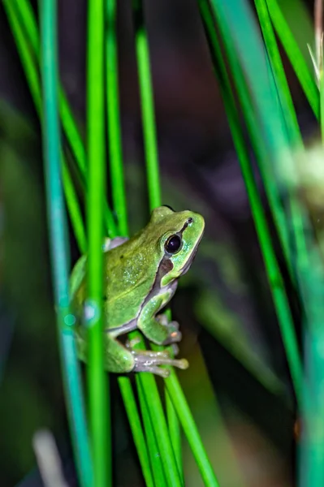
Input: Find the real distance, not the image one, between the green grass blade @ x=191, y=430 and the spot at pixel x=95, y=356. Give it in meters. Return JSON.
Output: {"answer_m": 0.05}
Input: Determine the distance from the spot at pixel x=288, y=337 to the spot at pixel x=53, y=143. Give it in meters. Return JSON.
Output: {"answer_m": 0.07}
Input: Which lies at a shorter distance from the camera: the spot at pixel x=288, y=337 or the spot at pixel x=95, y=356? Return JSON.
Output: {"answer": "spot at pixel x=95, y=356"}
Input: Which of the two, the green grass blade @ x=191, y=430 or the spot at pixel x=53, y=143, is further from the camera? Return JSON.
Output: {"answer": "green grass blade @ x=191, y=430"}
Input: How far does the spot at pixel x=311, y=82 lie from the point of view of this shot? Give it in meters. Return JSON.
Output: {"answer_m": 0.18}
